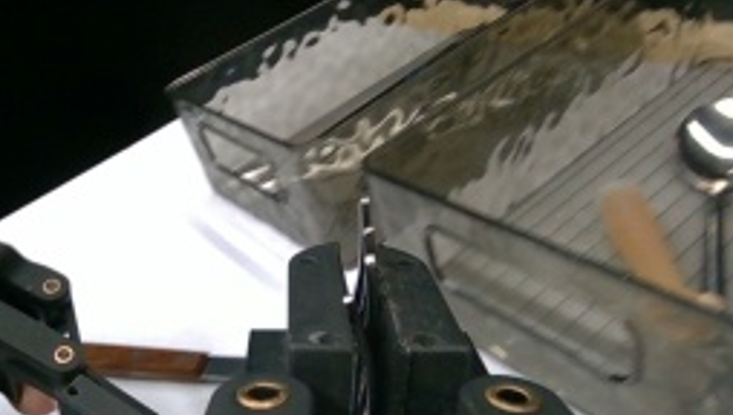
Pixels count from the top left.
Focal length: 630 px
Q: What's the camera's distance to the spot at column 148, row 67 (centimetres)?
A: 71.9 centimetres
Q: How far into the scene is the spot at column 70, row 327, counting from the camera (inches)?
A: 6.9 inches
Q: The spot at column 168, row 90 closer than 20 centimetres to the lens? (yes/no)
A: No
